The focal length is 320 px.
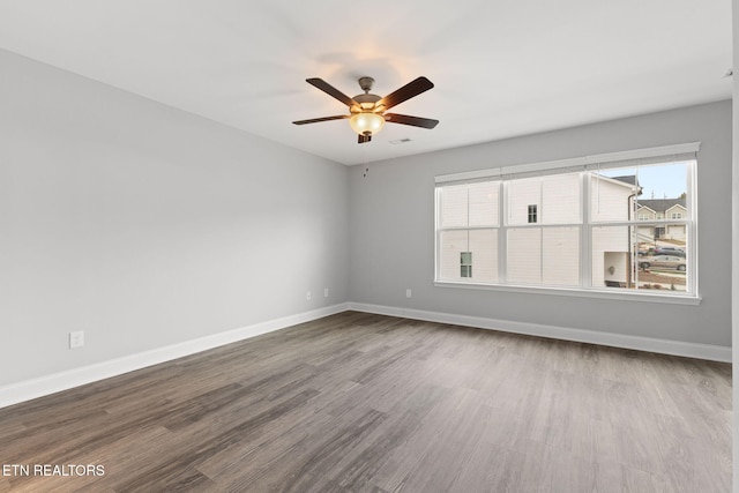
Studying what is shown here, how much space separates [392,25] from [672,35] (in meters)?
2.07

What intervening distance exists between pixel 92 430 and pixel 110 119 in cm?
270

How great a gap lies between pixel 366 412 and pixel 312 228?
345 centimetres

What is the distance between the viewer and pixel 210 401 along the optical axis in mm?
2531

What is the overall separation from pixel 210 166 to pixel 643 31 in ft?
14.0

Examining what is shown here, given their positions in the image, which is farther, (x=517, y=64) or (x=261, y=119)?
(x=261, y=119)

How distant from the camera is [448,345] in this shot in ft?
12.8

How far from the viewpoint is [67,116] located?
2781 millimetres

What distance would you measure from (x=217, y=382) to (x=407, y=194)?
3.91 m

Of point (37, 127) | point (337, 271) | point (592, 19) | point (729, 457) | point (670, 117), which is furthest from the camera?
point (337, 271)

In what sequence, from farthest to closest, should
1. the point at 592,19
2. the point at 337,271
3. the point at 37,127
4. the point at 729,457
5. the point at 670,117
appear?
the point at 337,271 > the point at 670,117 > the point at 37,127 > the point at 592,19 > the point at 729,457

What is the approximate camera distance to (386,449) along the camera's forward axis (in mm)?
1918

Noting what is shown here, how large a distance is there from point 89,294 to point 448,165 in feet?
15.5

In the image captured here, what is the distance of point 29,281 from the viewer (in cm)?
258

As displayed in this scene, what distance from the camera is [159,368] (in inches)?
126

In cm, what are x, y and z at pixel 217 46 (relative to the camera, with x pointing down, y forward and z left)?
(-155, 245, 118)

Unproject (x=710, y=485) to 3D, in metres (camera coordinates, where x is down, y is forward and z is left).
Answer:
(1.23, 1.62, -1.76)

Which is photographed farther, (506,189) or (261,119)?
(506,189)

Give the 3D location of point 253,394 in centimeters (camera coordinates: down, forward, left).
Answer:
(124, 265, 98)

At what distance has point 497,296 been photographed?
4.62m

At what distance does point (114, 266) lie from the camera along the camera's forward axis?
3059mm

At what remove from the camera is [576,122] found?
3965 mm
